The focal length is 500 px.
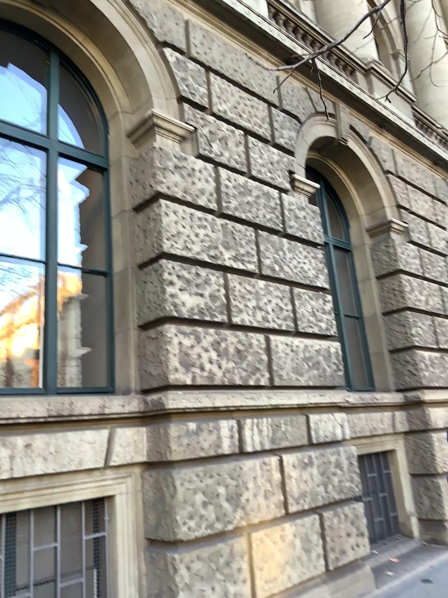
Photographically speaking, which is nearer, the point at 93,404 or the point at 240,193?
the point at 93,404

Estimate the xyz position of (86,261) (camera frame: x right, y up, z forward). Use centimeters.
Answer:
(-128, 29, 464)

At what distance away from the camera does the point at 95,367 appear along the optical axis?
15.5ft

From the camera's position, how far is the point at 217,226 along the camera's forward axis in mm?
4305

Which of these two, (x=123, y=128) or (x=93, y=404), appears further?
(x=123, y=128)

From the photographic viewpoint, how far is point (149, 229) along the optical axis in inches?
155

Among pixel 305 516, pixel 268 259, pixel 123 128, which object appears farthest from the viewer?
pixel 268 259

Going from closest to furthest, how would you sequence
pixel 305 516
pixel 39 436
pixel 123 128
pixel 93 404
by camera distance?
pixel 39 436
pixel 93 404
pixel 305 516
pixel 123 128

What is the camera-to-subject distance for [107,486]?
3371 millimetres

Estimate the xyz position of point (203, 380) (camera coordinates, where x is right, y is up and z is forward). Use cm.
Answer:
(-15, -66, 373)

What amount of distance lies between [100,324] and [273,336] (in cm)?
163

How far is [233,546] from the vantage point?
3.55 metres

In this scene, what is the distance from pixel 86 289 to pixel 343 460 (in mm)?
2919

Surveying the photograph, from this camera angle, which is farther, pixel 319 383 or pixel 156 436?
pixel 319 383

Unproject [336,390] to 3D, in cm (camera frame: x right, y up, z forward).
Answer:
(112, -97, 493)

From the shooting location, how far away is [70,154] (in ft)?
13.7

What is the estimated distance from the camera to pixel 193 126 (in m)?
4.45

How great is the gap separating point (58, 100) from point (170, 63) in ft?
3.42

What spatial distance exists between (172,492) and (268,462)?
92 centimetres

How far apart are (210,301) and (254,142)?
1.90 metres

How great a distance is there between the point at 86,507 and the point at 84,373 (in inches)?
62.4

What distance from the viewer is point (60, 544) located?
3.21 meters

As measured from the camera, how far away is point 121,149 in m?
4.34
